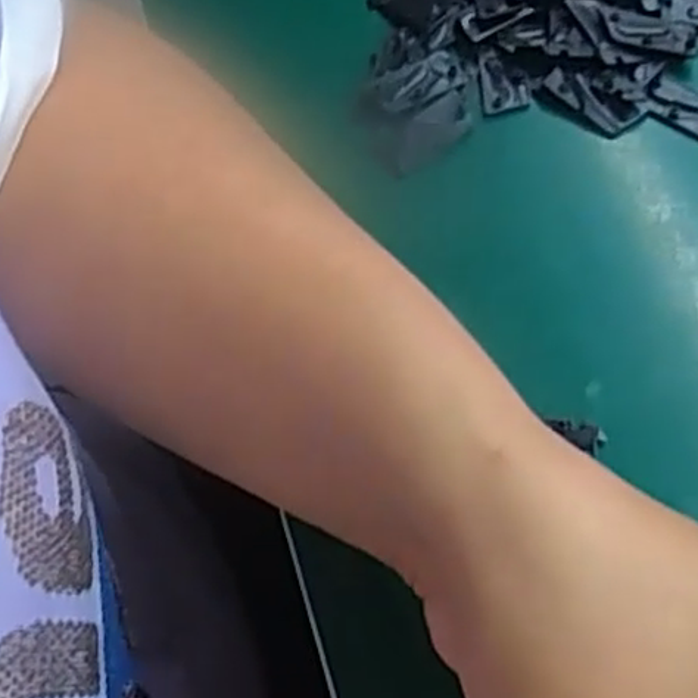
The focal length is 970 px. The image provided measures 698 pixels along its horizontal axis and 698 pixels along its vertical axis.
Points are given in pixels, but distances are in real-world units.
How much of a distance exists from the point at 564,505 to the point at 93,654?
0.113m

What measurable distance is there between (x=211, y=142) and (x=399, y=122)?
0.346 feet

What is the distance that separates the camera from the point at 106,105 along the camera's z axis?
0.864 feet

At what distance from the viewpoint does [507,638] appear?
7.34 inches

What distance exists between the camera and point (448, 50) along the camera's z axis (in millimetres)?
352

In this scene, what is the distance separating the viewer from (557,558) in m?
0.188

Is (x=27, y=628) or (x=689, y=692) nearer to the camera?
(x=689, y=692)

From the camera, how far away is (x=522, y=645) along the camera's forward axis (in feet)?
0.606

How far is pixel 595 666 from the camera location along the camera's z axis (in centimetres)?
18.1

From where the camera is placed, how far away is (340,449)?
221 mm

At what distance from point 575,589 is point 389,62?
0.745 ft

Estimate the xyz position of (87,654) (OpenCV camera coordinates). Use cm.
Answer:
(-5.8, 6.8, 22.5)

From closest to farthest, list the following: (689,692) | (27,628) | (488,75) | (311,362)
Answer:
1. (689,692)
2. (27,628)
3. (311,362)
4. (488,75)

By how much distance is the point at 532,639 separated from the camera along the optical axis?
184 millimetres

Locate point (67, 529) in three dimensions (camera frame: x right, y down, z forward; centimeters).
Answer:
(-6.2, 4.0, 22.0)

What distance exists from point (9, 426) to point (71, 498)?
0.086 feet

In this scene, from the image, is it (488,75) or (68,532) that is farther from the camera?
(488,75)

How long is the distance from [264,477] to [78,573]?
0.167 feet

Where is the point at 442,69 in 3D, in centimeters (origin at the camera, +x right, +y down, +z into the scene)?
(3.4, -10.1, 34.8)

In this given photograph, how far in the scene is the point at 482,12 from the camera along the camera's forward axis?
0.351 m

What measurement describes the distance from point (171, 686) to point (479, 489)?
7.00 inches

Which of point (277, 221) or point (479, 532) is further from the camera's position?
point (277, 221)

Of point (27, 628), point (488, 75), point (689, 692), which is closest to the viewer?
point (689, 692)
